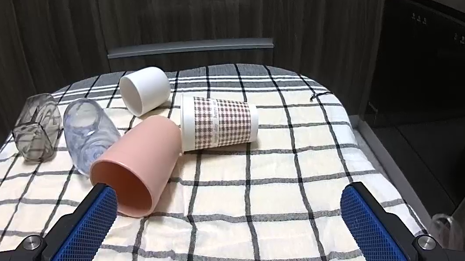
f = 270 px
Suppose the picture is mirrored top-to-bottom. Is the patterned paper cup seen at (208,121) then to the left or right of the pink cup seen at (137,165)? right
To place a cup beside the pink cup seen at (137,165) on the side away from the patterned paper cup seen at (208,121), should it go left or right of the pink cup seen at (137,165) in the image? left
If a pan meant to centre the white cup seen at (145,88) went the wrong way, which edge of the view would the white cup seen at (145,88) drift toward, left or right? left
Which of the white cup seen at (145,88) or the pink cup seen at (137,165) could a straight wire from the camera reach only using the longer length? the white cup
